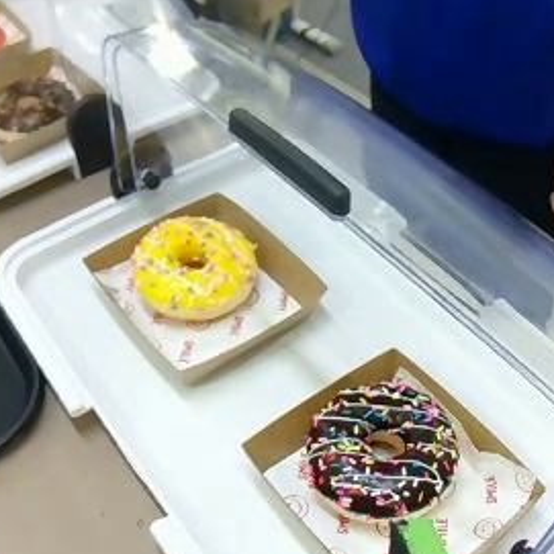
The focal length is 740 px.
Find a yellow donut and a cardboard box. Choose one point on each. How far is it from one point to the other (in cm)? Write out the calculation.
Yellow donut: at (197, 264), depth ≈ 55.7 cm
Cardboard box: at (227, 340), depth ≈ 53.3 cm
Gap across the image ≈ 6.1 cm
Depth gap = 55.7 − 53.3 = 2.4 cm
Distance = √(gap across the image² + depth gap²) = √(6.1² + 2.4²) = 6.6 cm
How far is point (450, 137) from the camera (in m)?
0.820
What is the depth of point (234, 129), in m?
0.389
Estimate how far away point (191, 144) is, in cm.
64.3
